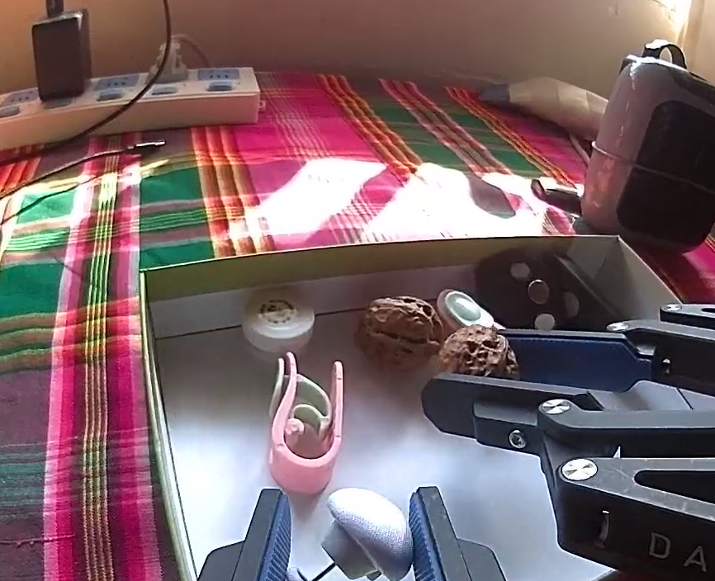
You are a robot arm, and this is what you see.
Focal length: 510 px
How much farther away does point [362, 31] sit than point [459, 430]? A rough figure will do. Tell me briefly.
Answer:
Estimated 350 mm.
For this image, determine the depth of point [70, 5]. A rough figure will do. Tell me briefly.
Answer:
Estimated at 386 mm.
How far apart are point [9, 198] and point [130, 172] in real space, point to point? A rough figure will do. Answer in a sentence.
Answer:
That's roughly 80 mm.
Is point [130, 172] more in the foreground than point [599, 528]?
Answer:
No.
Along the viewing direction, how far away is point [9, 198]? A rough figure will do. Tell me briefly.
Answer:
Roughly 257 mm from the viewpoint.
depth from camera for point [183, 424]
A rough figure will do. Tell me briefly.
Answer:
Approximately 163 mm.
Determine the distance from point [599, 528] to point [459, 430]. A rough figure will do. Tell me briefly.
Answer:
About 68 mm, straight-line.
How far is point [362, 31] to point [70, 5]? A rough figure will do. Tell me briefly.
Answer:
Estimated: 301 mm.
